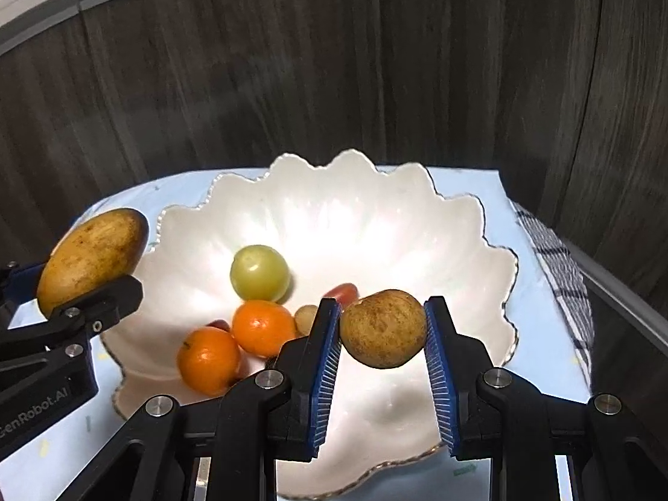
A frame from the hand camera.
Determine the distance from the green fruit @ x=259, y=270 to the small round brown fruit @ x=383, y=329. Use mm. Around 184 mm.
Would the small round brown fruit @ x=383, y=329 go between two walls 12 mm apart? Nope.
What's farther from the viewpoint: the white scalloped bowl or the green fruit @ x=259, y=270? The white scalloped bowl.
